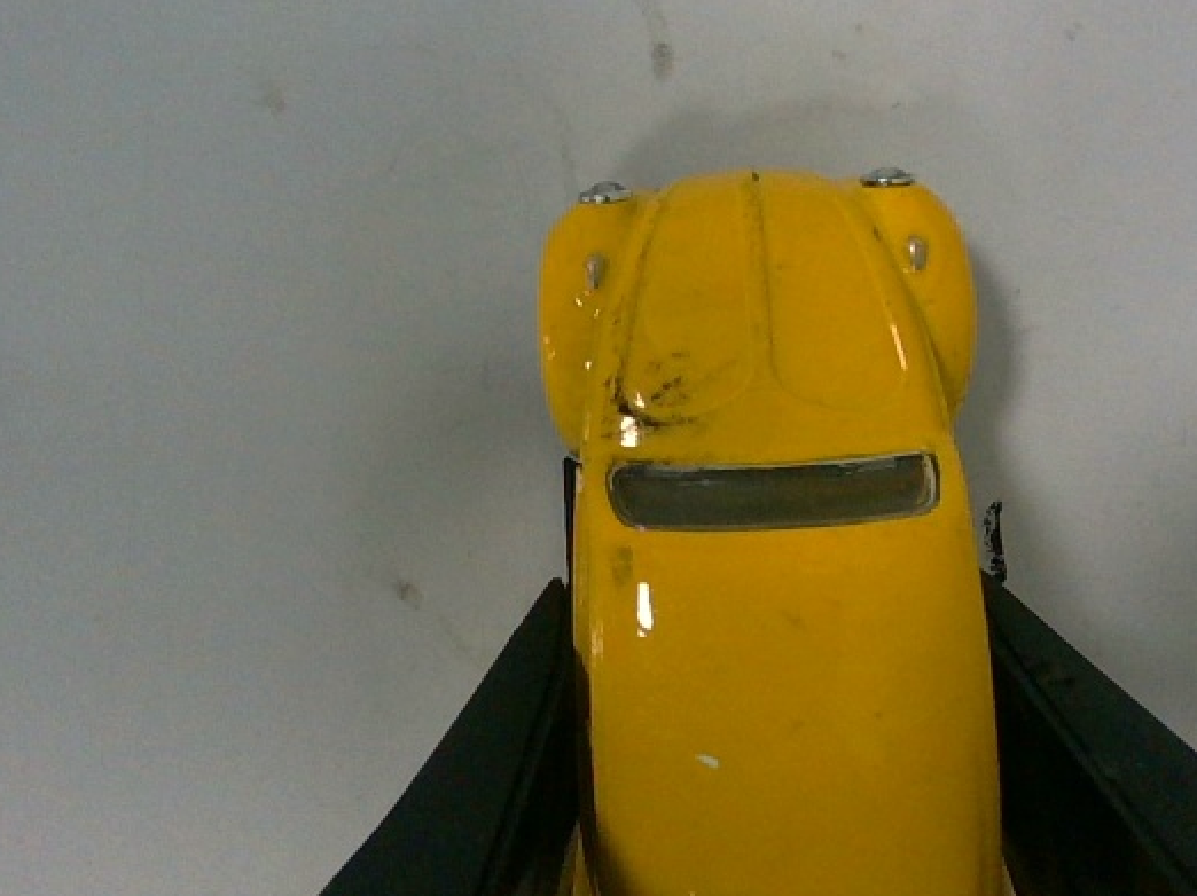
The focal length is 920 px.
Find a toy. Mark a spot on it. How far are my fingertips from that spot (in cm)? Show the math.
Where the fingertips would meet: at (726, 596), depth: about 10.0 cm
Toy: at (757, 333), depth: about 8.8 cm
Forward = object depth - fingertip depth = 8.8 - 10.0 = -1.2 cm
Right of the fingertips: about 0.2 cm
Down from the fingertips: about -2.8 cm
Distance = sqrt(forward^2 + right^2 + down^2) = sqrt((-1.2)^2 + 0.2^2 + (-2.8)^2) = 3.1 cm
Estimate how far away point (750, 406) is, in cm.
8.6
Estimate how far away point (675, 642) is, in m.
0.08
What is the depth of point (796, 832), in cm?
7.4
